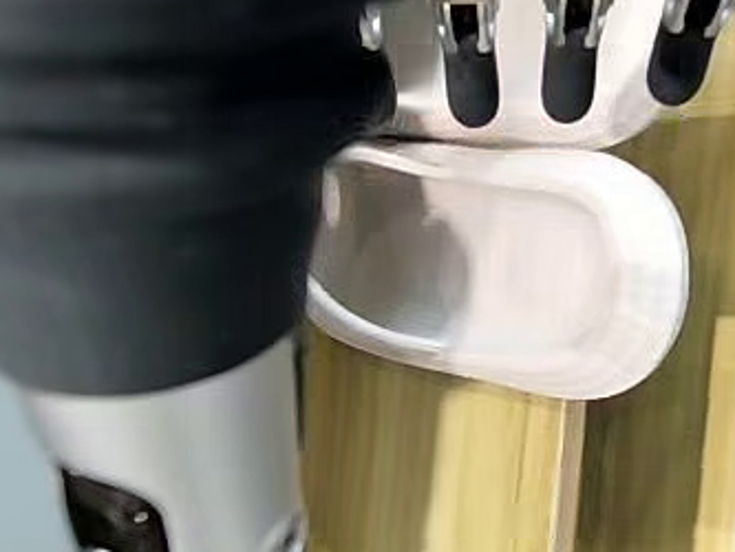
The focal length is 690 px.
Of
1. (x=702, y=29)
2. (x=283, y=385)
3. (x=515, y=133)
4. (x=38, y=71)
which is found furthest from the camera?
(x=515, y=133)

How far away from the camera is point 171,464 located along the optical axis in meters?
0.066

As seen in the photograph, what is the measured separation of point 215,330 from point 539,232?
23.0 centimetres

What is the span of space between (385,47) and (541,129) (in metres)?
0.101

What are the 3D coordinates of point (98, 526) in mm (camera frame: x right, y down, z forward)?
(-25, 24, 69)

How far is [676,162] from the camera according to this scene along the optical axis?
409 mm

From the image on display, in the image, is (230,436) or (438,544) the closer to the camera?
(230,436)

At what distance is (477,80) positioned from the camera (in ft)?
0.563

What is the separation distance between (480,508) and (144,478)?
0.947ft

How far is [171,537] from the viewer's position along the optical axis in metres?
0.070

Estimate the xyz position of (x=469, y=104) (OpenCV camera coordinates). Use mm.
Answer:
(26, -45, 179)

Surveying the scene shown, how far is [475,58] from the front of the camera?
164mm

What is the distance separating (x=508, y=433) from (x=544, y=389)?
0.196 ft

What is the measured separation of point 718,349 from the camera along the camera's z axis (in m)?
0.395

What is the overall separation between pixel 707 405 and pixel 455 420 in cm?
16.7

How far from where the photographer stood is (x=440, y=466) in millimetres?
353

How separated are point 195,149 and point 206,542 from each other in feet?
0.133

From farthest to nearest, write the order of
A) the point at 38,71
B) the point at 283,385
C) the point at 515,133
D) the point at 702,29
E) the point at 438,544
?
the point at 438,544 > the point at 515,133 > the point at 702,29 > the point at 283,385 > the point at 38,71

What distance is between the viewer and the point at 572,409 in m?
0.296

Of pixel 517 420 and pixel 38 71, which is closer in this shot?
pixel 38 71

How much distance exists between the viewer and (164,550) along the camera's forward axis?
0.071 metres

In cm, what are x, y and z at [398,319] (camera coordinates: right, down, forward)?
(1.4, 2.0, 32.4)

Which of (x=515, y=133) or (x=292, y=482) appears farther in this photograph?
(x=515, y=133)
